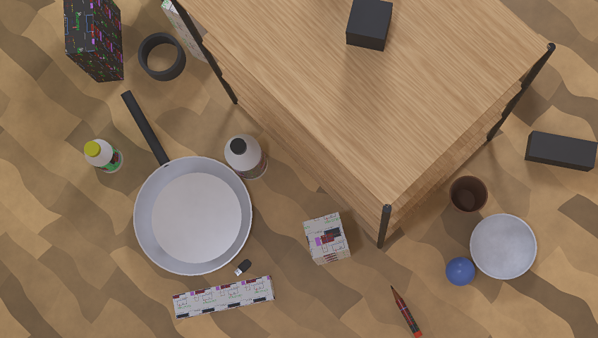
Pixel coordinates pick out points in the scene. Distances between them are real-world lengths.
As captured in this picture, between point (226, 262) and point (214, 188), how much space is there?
0.163 metres

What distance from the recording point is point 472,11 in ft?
3.793

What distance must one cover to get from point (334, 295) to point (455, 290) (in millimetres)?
238

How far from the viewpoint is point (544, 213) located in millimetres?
1684

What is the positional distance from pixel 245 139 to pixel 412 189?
1.335 feet

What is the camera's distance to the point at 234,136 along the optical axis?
162.2 centimetres

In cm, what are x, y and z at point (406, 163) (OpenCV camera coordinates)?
(14.2, -0.8, 112.7)

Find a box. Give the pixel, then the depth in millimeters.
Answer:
(94, 38), 1612 millimeters

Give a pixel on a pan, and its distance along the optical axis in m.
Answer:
(189, 209), 1.736 m

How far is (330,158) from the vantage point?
133.2cm

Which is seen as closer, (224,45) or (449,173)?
(224,45)

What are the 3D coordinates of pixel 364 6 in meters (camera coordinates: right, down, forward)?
(0.086, -0.213, 1.115)

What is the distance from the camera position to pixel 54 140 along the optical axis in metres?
1.788

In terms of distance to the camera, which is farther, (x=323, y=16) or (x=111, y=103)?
(x=111, y=103)

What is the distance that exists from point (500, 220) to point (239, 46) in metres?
0.742

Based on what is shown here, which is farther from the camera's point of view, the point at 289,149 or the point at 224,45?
the point at 289,149

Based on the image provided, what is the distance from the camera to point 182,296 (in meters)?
1.671

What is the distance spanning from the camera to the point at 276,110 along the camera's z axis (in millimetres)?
1352

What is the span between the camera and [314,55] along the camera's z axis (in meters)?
1.162
